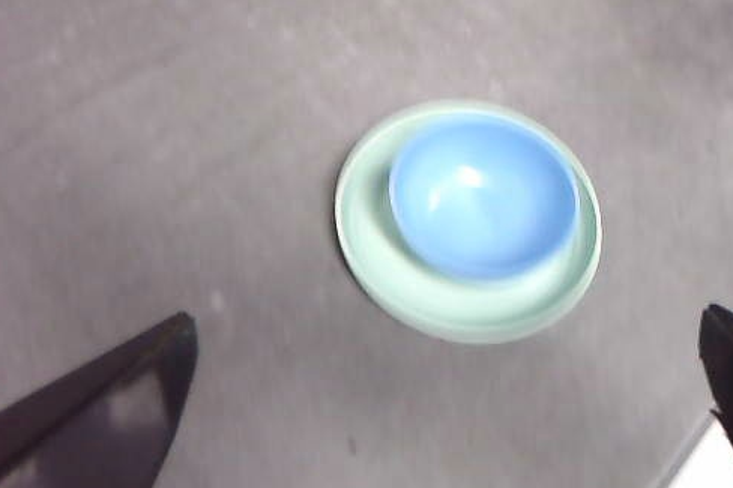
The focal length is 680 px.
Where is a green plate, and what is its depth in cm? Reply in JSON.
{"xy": [505, 310], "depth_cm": 48.8}
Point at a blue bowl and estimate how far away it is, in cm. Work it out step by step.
Location: (485, 200)
Edge pixels: (401, 234), (564, 157)
Apparent span = √((564 - 401)² + (234 - 157)²) = 180 px
Real span ≈ 13.9 cm
Distance = focal length · real span / apparent span = 680 · 13.9 / 180 = 52.5 cm
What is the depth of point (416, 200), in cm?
52.0
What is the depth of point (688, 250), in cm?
54.9
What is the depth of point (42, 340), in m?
0.444
